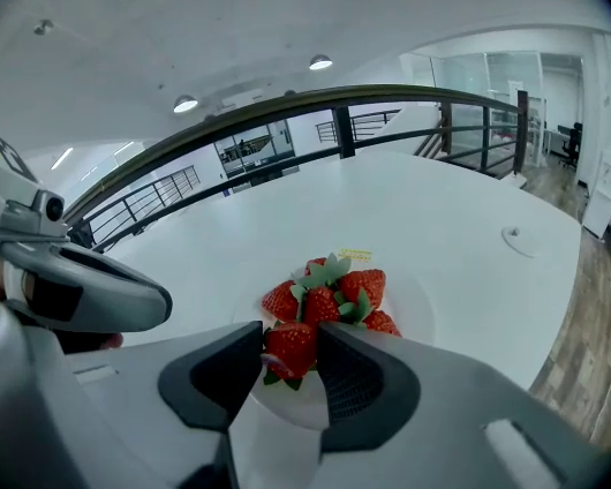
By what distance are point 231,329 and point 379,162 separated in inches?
20.72

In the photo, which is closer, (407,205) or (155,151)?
(407,205)

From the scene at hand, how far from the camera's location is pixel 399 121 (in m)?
2.120

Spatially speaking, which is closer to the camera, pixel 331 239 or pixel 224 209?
pixel 331 239

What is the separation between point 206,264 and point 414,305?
0.258 metres

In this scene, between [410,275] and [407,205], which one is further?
[407,205]

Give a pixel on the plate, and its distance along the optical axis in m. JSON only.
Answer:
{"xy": [414, 317], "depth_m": 0.116}

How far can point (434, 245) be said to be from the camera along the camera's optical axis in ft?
0.557

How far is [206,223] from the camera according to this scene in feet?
1.201

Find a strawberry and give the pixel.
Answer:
[292, 351]

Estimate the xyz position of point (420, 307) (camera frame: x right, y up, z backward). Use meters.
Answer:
(0.091, -0.050, -0.121)

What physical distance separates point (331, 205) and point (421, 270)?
0.598 feet

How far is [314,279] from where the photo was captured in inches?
4.91

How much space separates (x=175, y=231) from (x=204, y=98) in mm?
5809

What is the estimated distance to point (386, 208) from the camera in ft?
0.824

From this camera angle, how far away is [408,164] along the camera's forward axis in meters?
0.393

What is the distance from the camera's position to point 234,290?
0.182 m

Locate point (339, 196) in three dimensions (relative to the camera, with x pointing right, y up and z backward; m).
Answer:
(0.065, 0.090, -0.318)

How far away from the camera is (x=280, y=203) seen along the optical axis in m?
0.353
